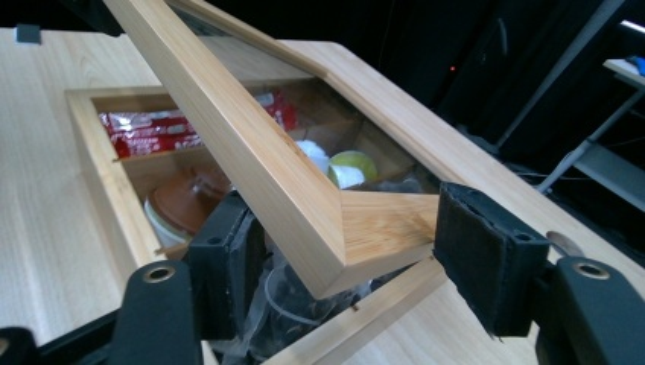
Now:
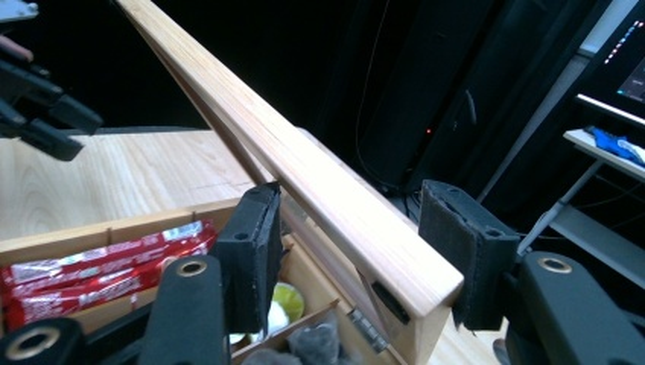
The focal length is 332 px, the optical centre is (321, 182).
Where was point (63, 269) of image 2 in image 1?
[153, 123]
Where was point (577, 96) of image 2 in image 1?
[621, 23]
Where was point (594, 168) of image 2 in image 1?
[631, 101]
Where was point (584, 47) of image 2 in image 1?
out of view
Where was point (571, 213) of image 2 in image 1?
[598, 152]
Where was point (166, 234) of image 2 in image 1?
hidden
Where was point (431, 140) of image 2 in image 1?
[456, 76]
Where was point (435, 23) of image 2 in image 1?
out of view
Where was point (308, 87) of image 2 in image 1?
[328, 19]
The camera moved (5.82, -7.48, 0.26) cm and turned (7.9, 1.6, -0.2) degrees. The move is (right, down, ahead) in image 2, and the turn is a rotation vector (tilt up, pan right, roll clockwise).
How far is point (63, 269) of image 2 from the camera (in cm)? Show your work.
In image 1: (153, 123)
Lens distortion: small
Corrected for the turn = (153, 123) rotated by (-7.9, -1.6, 0.2) degrees = (144, 168)
Disparity in y = 168 - 269 = -101 px
Pixels from centre = 168 - 182 = -14 px
Depth = (focal length * move down - pixels from centre * move ahead) / disparity = (332 * (-7.48) - (-14) * 0.26) / (-101) = (-2483.36 - (-3.64)) / (-101) = -2479.72 / (-101) = 24.6 cm
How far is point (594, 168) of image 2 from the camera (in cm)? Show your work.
In image 1: (631, 101)
Lens distortion: small
Corrected for the turn = (631, 101) rotated by (-7.9, -1.6, 0.2) degrees = (608, 151)
Disparity in y = 151 - 168 = -17 px
Pixels from centre = 151 - 182 = -31 px
Depth = (focal length * move down - pixels from centre * move ahead) / disparity = (332 * (-7.48) - (-31) * 0.26) / (-17) = (-2483.36 - (-8.06)) / (-17) = -2475.3 / (-17) = 145.6 cm
